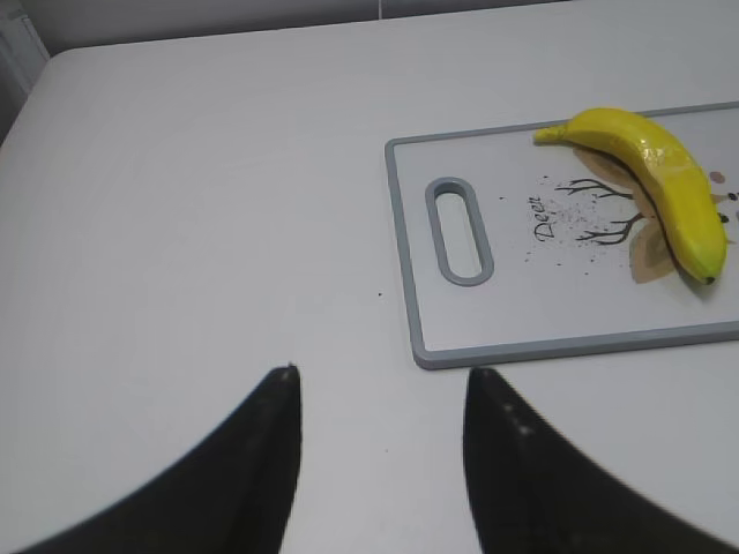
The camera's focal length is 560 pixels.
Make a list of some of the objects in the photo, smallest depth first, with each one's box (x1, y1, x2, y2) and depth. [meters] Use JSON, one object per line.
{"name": "white cutting board", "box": [386, 103, 739, 369], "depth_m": 0.407}
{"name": "yellow banana", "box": [533, 107, 727, 284], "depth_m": 0.408}

